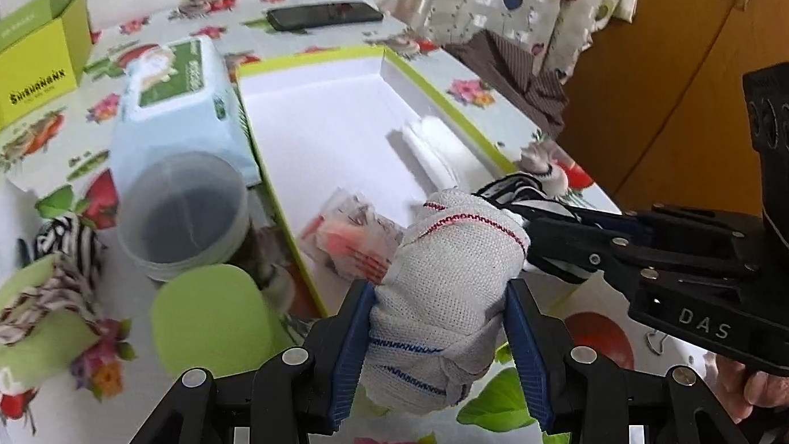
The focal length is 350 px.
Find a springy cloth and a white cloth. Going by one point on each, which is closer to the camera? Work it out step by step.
Springy cloth: pixel (435, 316), depth ≈ 10.0 cm
White cloth: pixel (441, 154), depth ≈ 24.5 cm
Comparison: 10.0 < 24.5
Closer: springy cloth
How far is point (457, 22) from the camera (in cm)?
75.6
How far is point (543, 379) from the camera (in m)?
0.071
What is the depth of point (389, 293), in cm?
10.8
